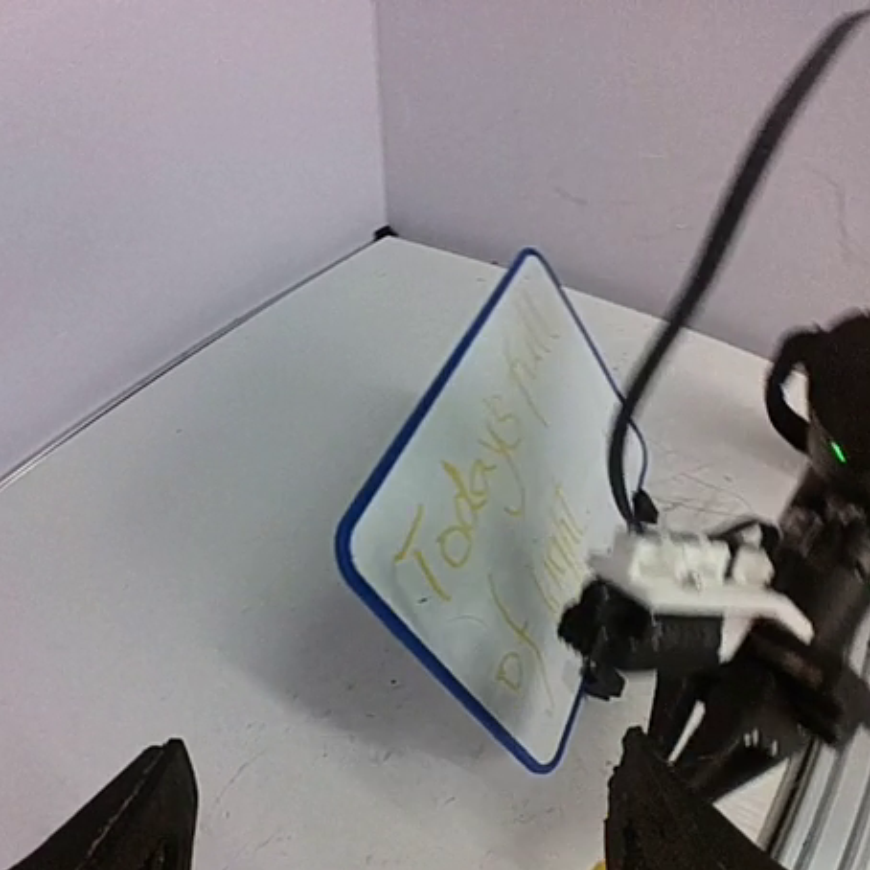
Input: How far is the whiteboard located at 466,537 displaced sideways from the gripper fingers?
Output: Right: 30 mm.
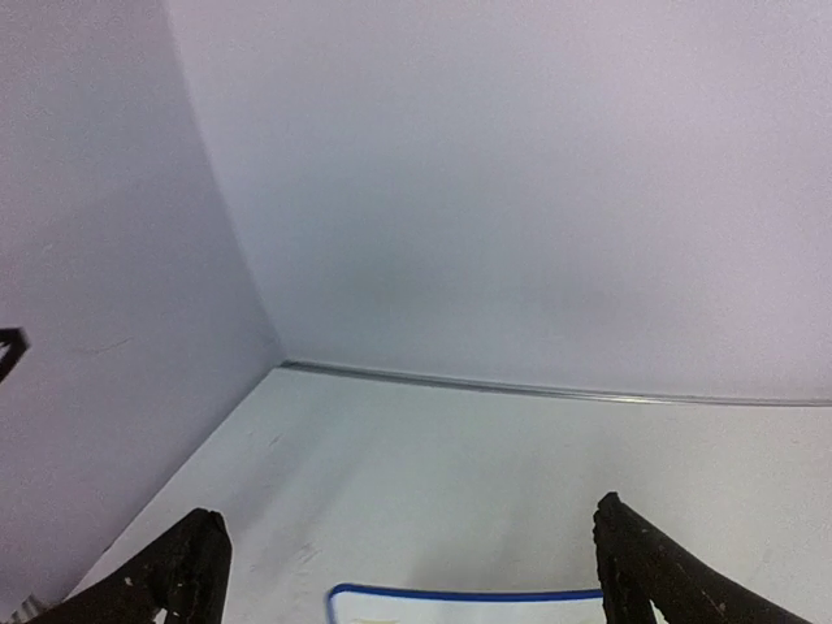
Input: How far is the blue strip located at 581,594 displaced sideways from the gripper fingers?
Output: Right: 116 mm.
